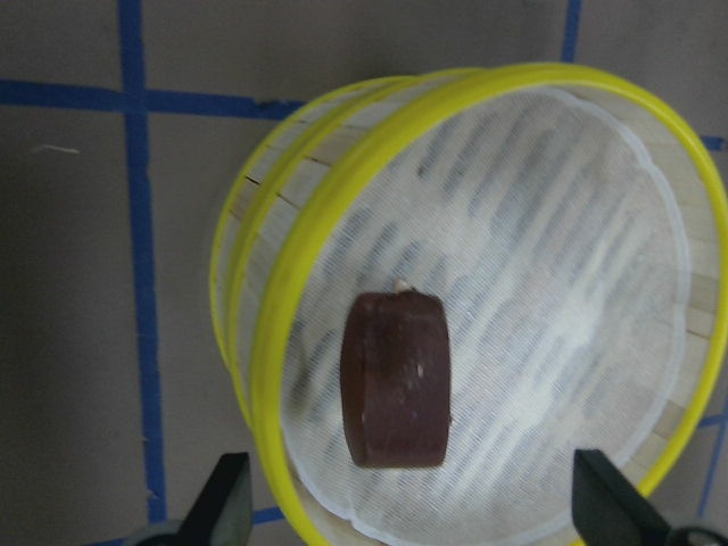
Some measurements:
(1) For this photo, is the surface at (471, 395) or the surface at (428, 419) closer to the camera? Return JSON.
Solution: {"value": "surface at (428, 419)"}
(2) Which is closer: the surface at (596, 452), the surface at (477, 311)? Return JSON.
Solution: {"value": "surface at (596, 452)"}
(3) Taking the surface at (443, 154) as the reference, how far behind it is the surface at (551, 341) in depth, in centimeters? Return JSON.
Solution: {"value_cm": 4.8}
